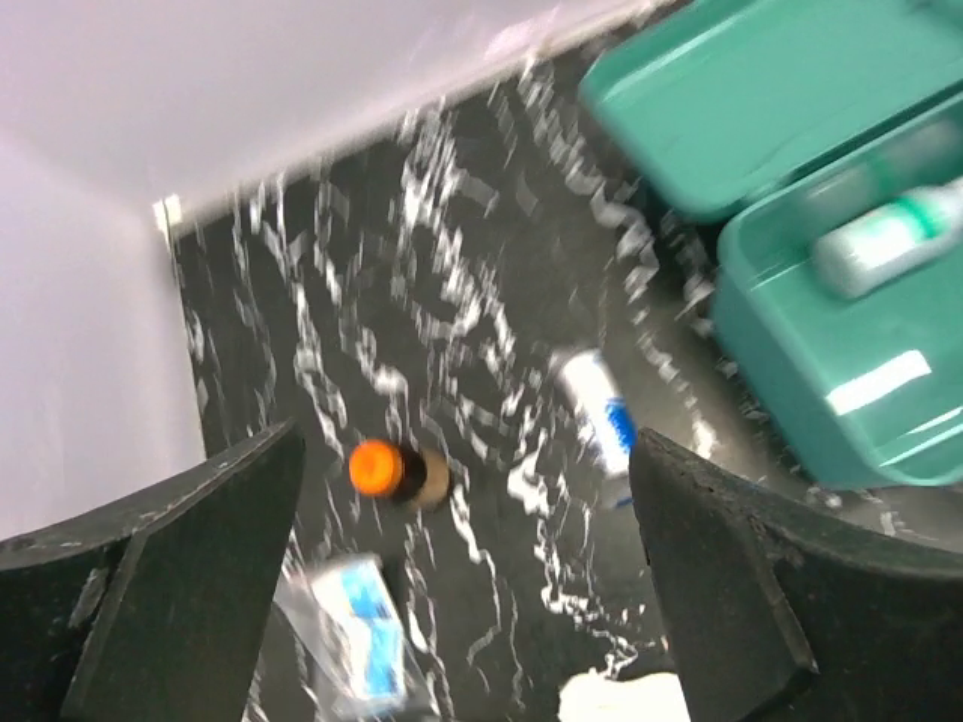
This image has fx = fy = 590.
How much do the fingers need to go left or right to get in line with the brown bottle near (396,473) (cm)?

Left: 4.3 centimeters

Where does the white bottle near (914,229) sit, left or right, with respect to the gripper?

Right

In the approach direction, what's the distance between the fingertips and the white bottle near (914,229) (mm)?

About 212 millimeters

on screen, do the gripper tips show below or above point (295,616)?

Above

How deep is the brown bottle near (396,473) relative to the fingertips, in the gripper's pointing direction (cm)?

About 9.7 centimeters

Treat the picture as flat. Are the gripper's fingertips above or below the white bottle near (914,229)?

Below

